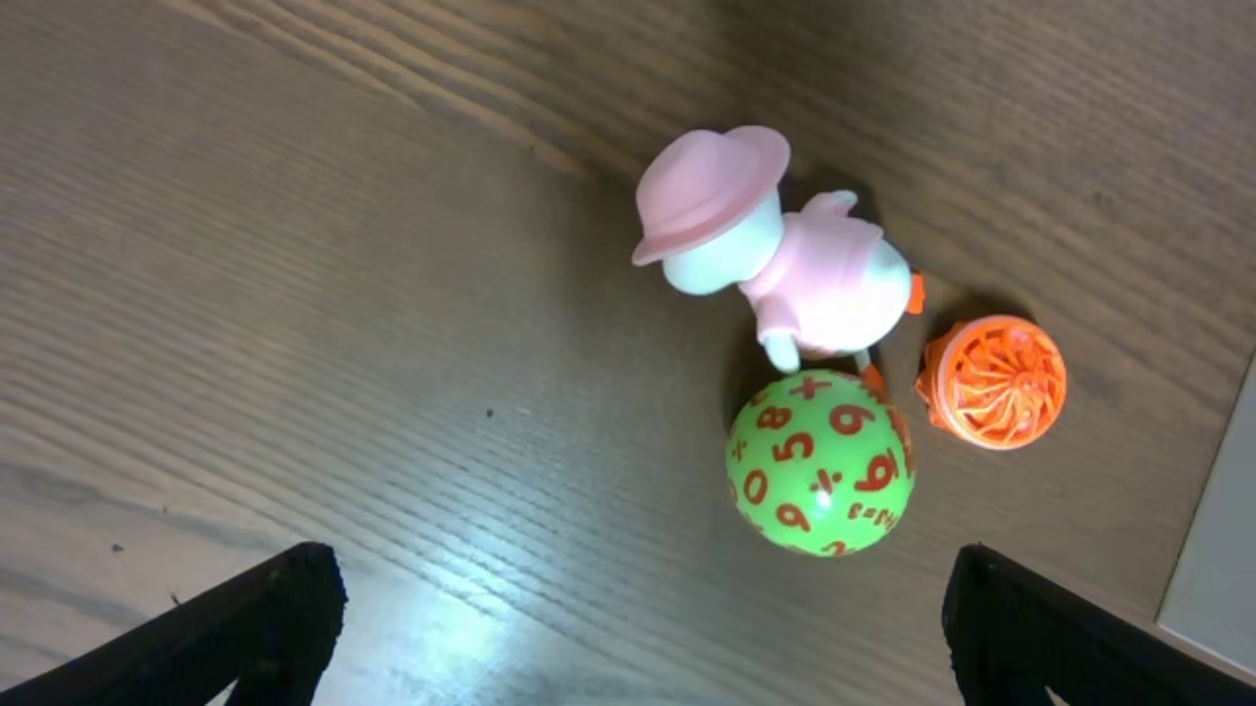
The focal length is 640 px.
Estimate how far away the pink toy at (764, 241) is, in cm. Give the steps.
True span ≈ 10.3 cm
Endpoints: (655, 161), (888, 331)
Span in the image = sqrt((888 - 655)^2 + (331 - 161)^2) = 288 px
Distance from the camera = focal length * true span / span in the image = 640 * 10.3 / 288 = 22.9 cm
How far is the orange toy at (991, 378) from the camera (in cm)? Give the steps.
True span ≈ 5.1 cm
Endpoints: (991, 318), (991, 448)
Span in the image = 448 - 318 = 130 px
Distance from the camera = focal length * true span / span in the image = 640 * 5.1 / 130 = 25.1 cm
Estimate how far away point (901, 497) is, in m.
0.208
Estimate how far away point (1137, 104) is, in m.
0.272
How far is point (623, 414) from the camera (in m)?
0.262
